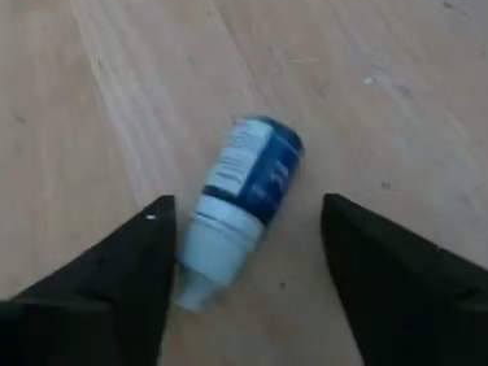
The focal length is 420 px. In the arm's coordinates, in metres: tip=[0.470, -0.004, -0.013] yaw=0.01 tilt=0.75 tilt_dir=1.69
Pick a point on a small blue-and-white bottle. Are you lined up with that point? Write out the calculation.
Small blue-and-white bottle: pixel (247, 181)
Spot straight below the gripper: (247, 210)
Offset right in the image: about 0.000 m
Offset up in the image: about 0.000 m
Image right, in the arm's axes = (cos(yaw), sin(yaw)) = (cos(0.01), sin(0.01)) = (1.000, 0.010)
Image up, in the arm's axes = (-sin(yaw), cos(yaw)) = (-0.010, 1.000)
Move = offset right * image right + offset up * image up = 0.000 * (1.000, 0.010) + 0.000 * (-0.010, 1.000) = (0.000, 0.000) m
Goal = tip + move = (0.470, -0.004) + (0.000, 0.000) = (0.470, -0.004) m
Length of the move = sqrt(0.000^2 + 0.000^2) = 0.000 m
Lined up (within 0.02 m)? 0.000 < 0.02, so yes
